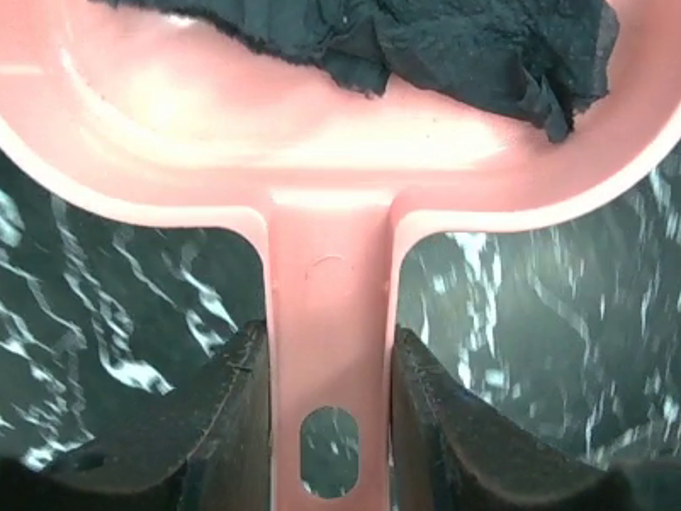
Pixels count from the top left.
I'd like the distance from the camera to the surface at [544, 90]. In centimeters, please. Digits only.

14.0

Is the surface at [545, 291] nearer than 20 centimeters to the camera or not?

No

Between the surface at [544, 90] and the surface at [416, 197], what's the distance? In centimeters, please. Digits only.

3.8

